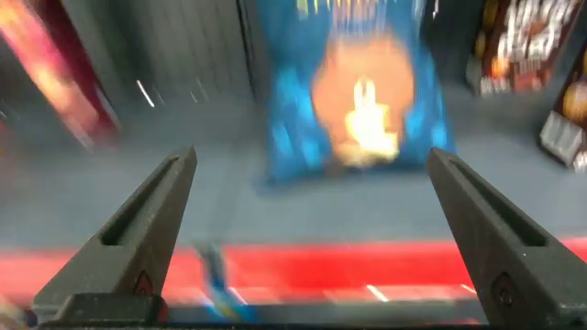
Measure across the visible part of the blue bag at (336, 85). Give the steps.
True size ≈ 14.3 cm
Endpoints: (272, 90), (436, 79)
Size in the image = √((436 − 272)² + (90 − 79)²) = 164 px
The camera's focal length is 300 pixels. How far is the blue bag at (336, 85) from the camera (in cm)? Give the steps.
Depth = focal length × true size / size in the image = 300 × 14.3 / 164 = 26.2 cm
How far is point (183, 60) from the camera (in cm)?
43.8
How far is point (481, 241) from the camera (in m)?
0.09
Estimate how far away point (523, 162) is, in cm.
29.3
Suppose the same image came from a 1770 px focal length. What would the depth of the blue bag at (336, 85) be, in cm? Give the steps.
Depth = focal length × true size / size in the image = 1770 × 14.3 / 164 = 154.3 cm
